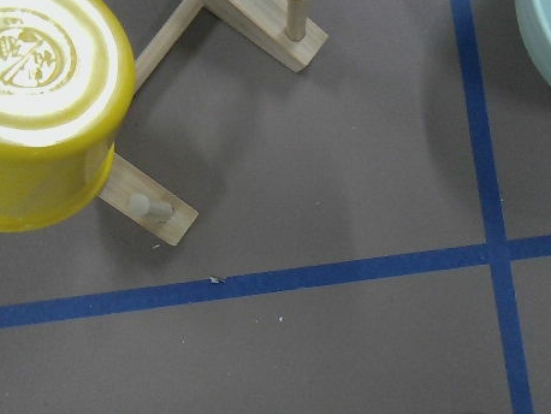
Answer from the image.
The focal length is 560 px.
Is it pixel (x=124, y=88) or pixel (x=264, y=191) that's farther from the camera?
pixel (x=264, y=191)

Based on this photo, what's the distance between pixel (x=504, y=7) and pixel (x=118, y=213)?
210 mm

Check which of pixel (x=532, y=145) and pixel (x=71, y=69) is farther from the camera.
pixel (x=532, y=145)

